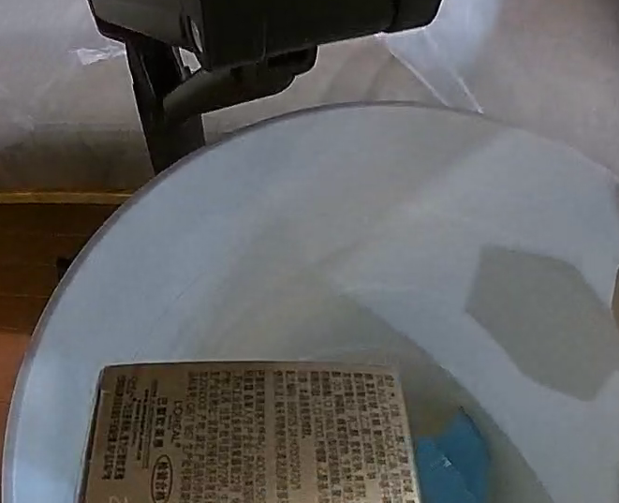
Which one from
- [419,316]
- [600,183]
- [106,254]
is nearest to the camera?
[106,254]

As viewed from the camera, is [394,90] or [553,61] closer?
[553,61]

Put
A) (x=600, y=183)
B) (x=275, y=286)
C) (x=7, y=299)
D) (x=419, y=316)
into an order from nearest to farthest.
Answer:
(x=600, y=183), (x=275, y=286), (x=419, y=316), (x=7, y=299)

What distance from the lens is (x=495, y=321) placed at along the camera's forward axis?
0.921ft

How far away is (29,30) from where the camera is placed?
1.533ft

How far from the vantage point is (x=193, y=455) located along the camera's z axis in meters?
0.083

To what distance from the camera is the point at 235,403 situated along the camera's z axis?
0.301 feet

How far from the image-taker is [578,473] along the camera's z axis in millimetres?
256

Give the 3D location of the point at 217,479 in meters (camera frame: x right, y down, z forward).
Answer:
(-0.014, 0.034, 0.081)

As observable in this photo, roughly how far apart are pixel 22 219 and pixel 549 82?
3.080ft

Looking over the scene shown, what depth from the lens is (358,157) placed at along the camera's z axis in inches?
9.00

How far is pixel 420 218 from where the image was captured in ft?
0.831

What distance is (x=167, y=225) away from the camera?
0.204m

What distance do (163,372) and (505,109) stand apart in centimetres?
55.8

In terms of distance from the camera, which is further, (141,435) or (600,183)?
(600,183)

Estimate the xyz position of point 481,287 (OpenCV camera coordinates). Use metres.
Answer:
(0.084, 0.015, 0.273)

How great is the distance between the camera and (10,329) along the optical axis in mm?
907

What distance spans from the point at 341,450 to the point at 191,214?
0.139 meters

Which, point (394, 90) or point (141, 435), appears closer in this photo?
point (141, 435)

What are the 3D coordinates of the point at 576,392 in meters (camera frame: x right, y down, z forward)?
(0.134, 0.063, 0.259)

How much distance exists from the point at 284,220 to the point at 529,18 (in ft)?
1.260

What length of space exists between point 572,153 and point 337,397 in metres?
0.170

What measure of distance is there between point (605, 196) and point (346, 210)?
110mm
